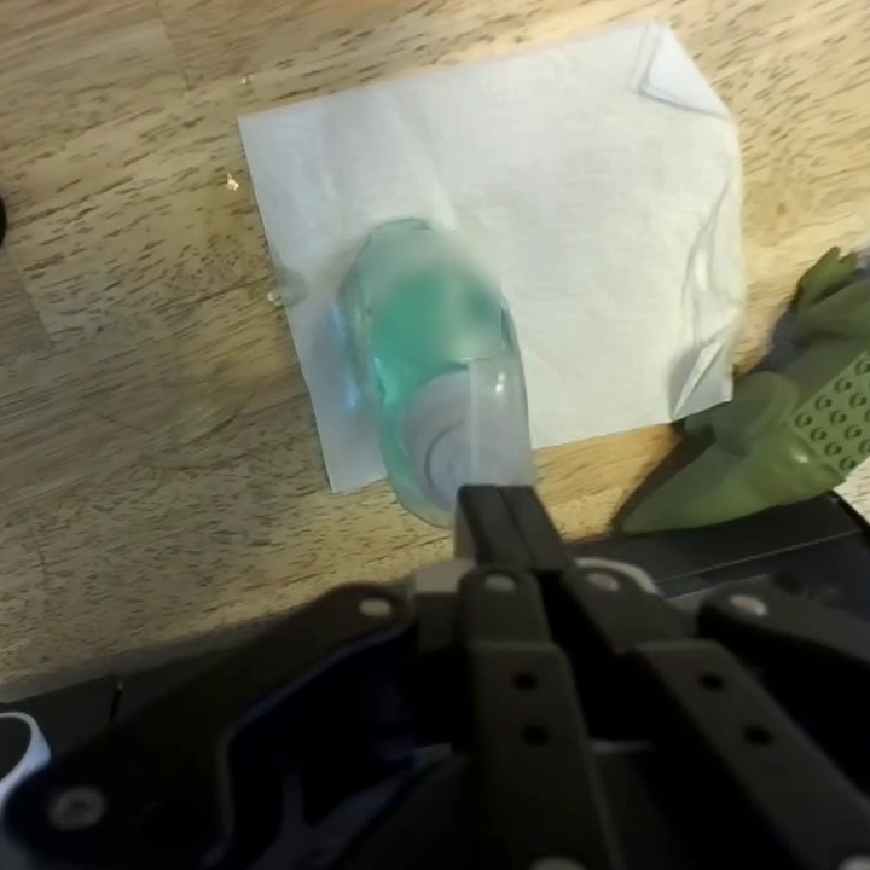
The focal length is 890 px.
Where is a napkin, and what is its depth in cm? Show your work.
Position in the image: (558, 146)
Opposite edges: (472, 63), (561, 442)
Size in the image = sqrt((561 - 472)^2 + (442 - 63)^2) = 389 px
Actual size ≈ 14.2 cm
Distance = focal length * actual size / size in the image = 890 * 14.2 / 389 = 32.5 cm
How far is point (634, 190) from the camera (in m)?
0.310
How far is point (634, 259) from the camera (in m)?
0.320
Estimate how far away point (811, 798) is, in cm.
7.7
